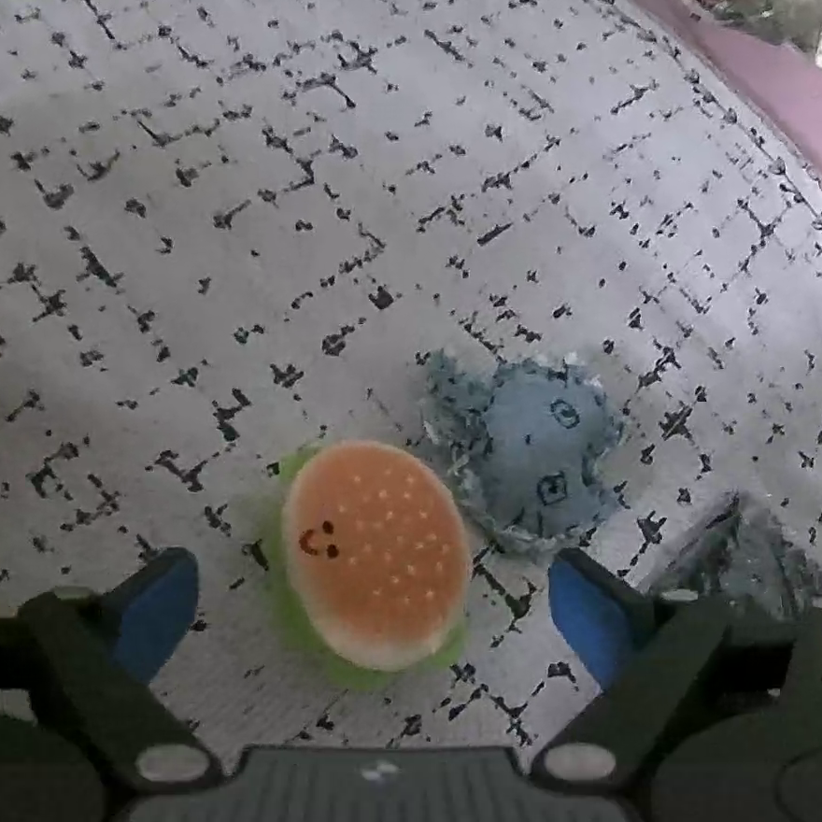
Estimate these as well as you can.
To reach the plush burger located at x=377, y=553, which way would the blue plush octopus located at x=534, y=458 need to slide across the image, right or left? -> left
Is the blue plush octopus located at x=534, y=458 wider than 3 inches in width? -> nope
